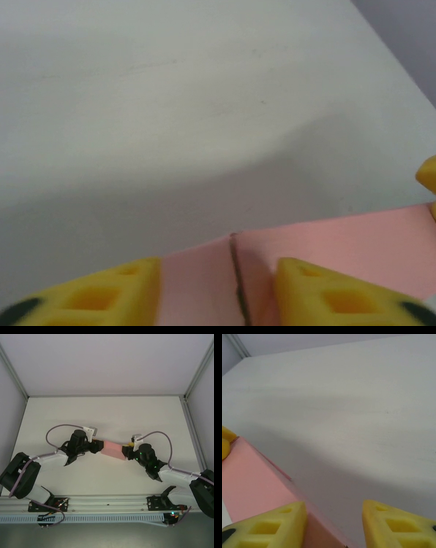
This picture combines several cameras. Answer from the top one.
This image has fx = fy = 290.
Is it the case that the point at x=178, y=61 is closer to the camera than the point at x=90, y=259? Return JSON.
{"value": false}

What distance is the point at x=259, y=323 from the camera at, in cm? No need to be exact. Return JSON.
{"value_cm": 9}

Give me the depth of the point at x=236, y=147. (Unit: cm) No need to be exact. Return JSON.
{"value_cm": 25}

